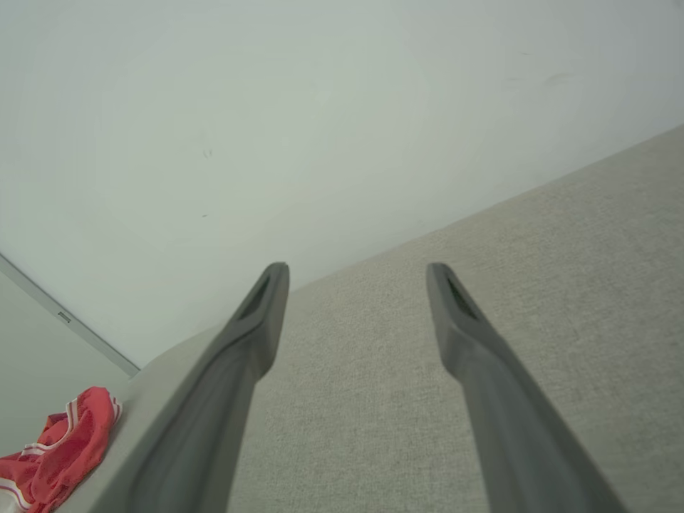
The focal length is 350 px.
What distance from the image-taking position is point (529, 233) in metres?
0.34

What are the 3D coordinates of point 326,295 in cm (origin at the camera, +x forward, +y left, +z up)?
(47.9, 2.1, -5.3)

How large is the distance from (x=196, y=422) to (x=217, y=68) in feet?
2.04

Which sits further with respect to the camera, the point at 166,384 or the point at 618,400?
the point at 166,384

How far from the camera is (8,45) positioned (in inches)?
23.96

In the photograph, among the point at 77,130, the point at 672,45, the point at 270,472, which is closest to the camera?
the point at 270,472

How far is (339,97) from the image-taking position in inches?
21.49

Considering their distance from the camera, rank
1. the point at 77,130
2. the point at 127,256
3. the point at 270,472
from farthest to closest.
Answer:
the point at 127,256 > the point at 77,130 > the point at 270,472

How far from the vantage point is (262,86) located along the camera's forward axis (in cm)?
56.1

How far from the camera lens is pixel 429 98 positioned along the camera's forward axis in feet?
1.71

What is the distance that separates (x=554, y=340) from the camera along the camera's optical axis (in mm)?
230

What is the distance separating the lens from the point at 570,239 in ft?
0.97

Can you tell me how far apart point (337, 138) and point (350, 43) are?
0.463ft

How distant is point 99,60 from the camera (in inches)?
23.20

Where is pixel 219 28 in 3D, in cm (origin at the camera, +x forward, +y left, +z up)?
(52.6, 18.8, 34.9)

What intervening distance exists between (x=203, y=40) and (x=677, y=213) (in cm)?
63.8

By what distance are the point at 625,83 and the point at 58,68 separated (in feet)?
3.04

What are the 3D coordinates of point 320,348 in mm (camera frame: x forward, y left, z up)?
(378, 22, -99)

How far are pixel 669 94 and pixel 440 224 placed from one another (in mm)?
373

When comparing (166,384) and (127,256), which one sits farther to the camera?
(127,256)

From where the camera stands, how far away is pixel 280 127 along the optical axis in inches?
23.22

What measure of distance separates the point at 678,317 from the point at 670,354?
2.8cm

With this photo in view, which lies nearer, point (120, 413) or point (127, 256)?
point (120, 413)
